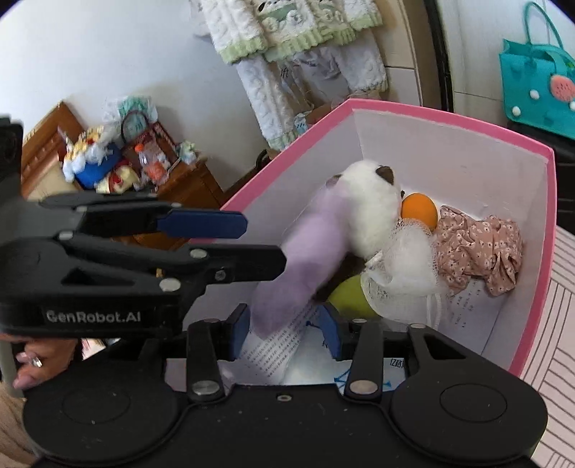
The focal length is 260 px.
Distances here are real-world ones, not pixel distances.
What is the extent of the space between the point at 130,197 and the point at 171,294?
0.111 meters

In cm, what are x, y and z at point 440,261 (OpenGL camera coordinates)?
(10.9, -0.8, -16.4)

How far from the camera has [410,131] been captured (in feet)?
0.703

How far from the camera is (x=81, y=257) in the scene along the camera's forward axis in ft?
0.277

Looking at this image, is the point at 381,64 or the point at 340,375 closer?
the point at 340,375

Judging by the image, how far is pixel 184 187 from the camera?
920 mm

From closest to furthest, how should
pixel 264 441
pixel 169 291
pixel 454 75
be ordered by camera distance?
pixel 264 441
pixel 169 291
pixel 454 75

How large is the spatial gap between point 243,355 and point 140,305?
17.5 centimetres

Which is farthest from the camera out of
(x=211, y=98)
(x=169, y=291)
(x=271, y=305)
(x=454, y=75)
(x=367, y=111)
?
(x=211, y=98)

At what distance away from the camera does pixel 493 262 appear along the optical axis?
15.3 centimetres

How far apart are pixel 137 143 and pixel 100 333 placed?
1124 mm

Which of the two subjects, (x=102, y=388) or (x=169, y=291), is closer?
(x=102, y=388)

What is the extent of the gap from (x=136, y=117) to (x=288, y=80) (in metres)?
0.761

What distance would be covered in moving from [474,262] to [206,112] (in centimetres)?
132.9

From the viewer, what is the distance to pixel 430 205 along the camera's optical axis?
8.49 inches

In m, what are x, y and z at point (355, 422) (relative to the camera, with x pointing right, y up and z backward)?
(0.014, -0.034, -0.044)

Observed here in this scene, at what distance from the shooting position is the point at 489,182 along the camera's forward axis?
0.182 meters

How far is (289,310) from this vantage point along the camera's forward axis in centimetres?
17.7

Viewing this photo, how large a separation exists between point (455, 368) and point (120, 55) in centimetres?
135.2

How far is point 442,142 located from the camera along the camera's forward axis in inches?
7.69

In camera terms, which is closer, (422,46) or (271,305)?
(271,305)

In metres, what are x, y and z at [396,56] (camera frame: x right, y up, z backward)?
(0.438, 0.748, -0.770)

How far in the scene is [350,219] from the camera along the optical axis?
216 mm
